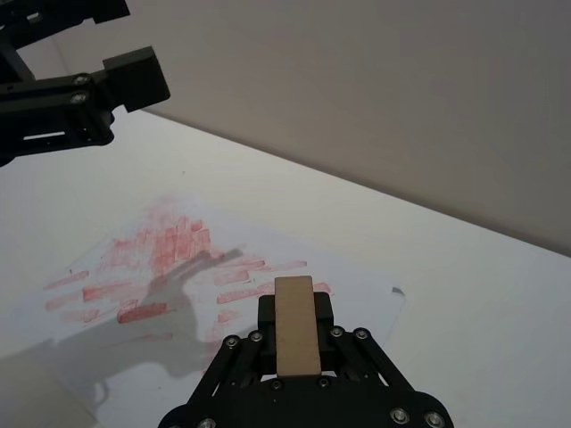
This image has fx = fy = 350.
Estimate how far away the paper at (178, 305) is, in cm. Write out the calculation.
Real span ≈ 25.1 cm
Opposite edges: (39, 356), (323, 252)
Span in pixels = √((323 − 39)² + (356 − 252)²) = 302 px
Distance = focal length × real span / span in pixels = 350 × 25.1 / 302 = 29.1 cm
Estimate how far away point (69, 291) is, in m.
0.324
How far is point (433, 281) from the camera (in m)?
0.295
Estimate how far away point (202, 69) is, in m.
0.459
